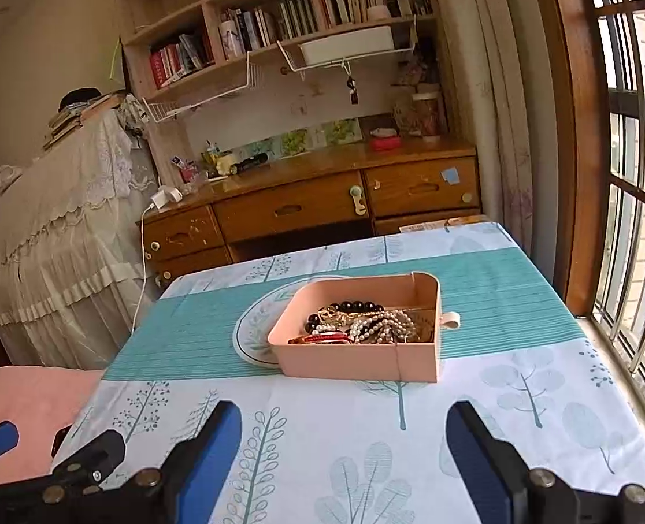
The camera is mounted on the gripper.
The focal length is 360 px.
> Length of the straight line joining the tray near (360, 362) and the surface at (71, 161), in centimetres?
156.3 cm
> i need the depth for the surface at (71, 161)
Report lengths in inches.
Close to 48.4 in.
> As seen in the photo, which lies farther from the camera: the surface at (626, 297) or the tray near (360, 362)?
I'd go with the surface at (626, 297).
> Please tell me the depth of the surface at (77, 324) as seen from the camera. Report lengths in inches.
Around 52.9 in.
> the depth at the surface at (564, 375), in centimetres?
Somewhere near 26.6 cm.
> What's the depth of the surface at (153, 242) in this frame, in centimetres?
120.9 cm or so.
